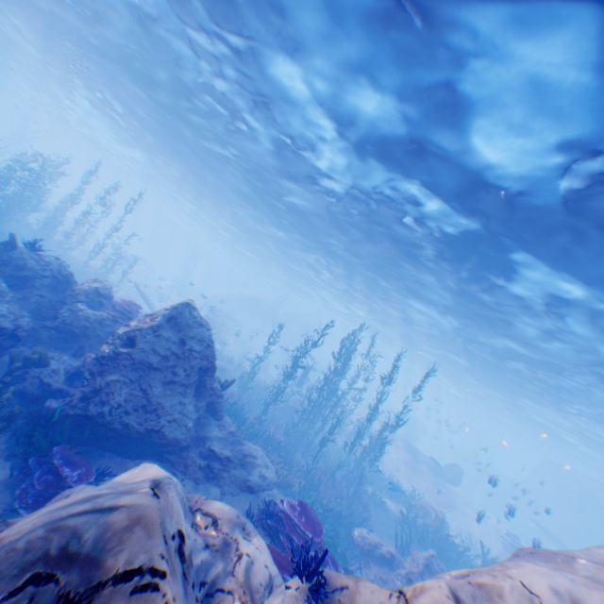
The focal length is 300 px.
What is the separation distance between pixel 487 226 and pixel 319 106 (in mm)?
7348

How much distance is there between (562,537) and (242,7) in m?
47.3

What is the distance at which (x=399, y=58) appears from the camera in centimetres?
751

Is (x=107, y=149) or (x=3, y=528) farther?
(x=107, y=149)

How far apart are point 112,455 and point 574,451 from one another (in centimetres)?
4854

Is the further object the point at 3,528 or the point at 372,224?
the point at 372,224

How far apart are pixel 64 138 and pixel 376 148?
64.2 m

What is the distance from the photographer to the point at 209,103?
14609 millimetres

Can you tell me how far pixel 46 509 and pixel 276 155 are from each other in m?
15.7

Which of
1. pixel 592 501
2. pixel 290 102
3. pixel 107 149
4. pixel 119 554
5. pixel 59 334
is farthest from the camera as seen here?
pixel 107 149

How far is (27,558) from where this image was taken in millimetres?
1961

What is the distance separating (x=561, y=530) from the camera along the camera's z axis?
30.6 m

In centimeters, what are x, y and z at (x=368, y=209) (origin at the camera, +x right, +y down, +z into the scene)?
(324, -448, 1472)

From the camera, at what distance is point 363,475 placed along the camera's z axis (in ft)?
49.2

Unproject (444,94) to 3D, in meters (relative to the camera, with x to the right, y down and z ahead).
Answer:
(3.63, -5.25, 7.66)

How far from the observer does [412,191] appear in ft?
38.1

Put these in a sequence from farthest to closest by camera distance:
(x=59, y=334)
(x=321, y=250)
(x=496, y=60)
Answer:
(x=321, y=250) > (x=59, y=334) > (x=496, y=60)

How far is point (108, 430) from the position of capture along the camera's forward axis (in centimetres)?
728

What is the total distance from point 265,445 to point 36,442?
32.6 feet

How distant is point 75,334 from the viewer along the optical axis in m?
9.90

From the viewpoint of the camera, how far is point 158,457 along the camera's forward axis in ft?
27.3

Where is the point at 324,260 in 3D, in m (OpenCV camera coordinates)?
(1.93, -3.66, 26.34)

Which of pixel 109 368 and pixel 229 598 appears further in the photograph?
pixel 109 368
